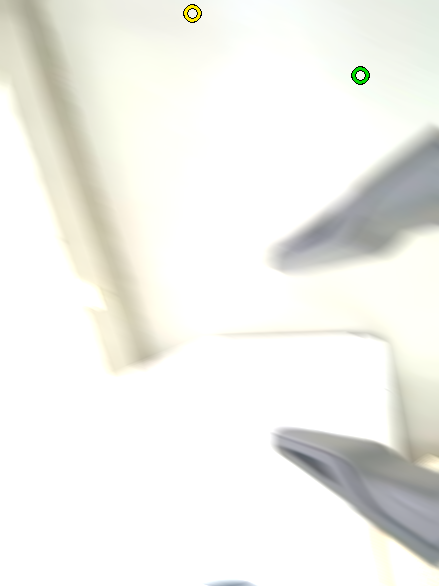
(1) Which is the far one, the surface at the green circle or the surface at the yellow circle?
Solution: The more distant is the surface at the yellow circle.
